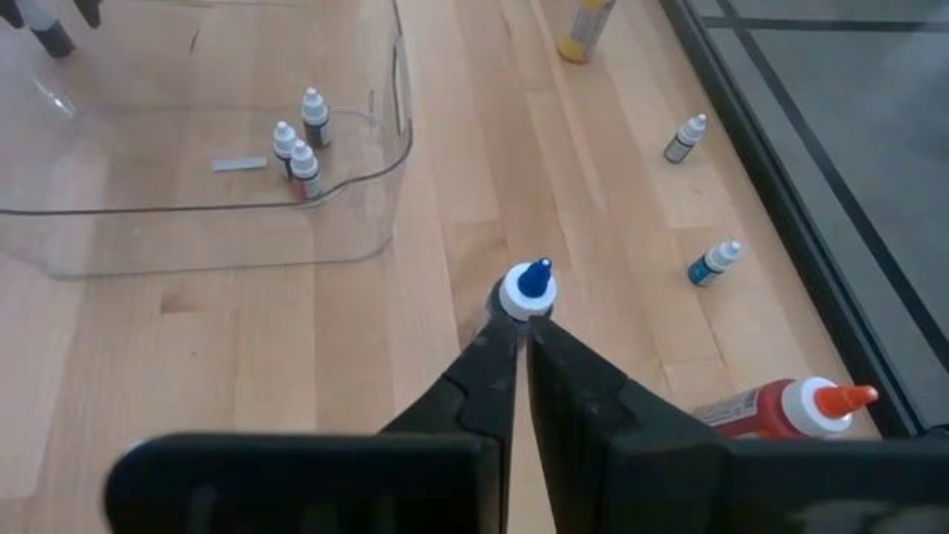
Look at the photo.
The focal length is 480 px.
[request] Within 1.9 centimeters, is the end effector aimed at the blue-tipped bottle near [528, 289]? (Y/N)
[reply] N
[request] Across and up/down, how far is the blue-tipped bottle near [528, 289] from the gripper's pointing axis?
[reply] right 1.6 centimeters; down 3.8 centimeters
